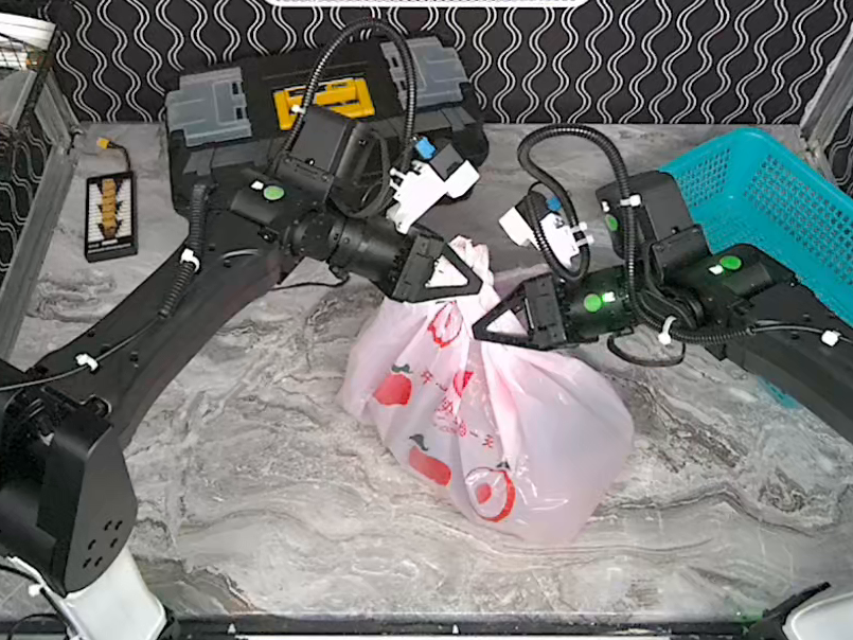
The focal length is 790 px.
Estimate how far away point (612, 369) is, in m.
0.973
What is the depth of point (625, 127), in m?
1.252
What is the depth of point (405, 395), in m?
0.823
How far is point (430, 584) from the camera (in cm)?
82.0
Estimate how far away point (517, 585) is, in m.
0.819
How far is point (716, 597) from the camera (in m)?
0.813
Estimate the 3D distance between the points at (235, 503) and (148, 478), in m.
0.105
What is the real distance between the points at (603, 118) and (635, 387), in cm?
47.6
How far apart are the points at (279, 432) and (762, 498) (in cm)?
54.7
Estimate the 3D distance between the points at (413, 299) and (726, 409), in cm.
47.1
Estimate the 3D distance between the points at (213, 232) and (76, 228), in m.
0.625
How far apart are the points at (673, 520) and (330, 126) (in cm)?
58.1
